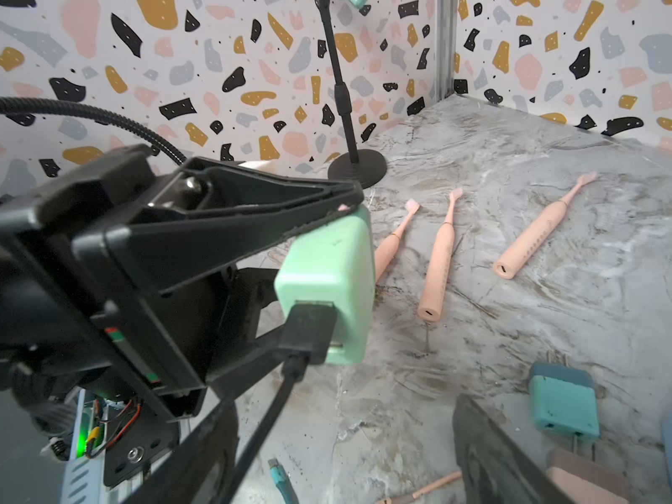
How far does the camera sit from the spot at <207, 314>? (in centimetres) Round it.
13 centimetres or so.
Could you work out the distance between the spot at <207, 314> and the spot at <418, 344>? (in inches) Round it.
Approximately 9 inches.
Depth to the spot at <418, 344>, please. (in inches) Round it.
It's about 12 inches away.
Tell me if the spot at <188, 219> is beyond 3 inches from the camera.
Yes.
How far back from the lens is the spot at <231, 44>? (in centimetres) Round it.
I'd say 49 centimetres.
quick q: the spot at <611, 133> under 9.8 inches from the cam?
No.
